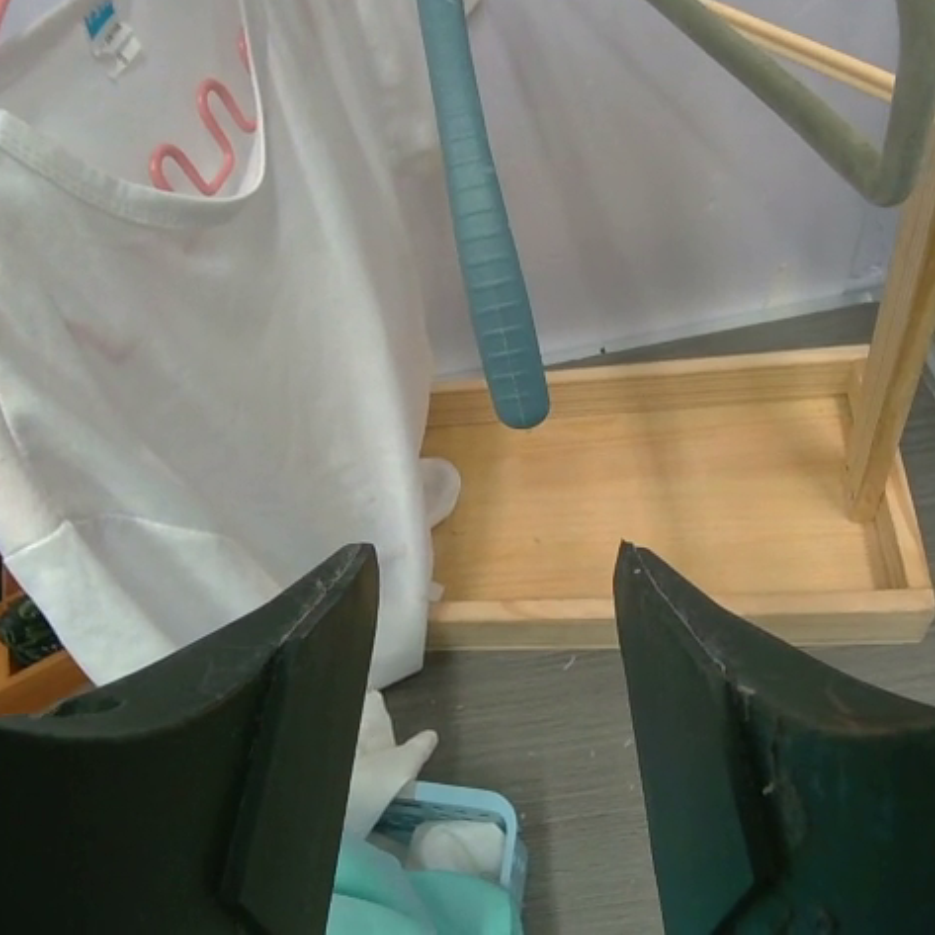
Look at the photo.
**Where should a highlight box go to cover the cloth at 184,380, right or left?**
left

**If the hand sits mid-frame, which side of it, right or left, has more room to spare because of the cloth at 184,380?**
right

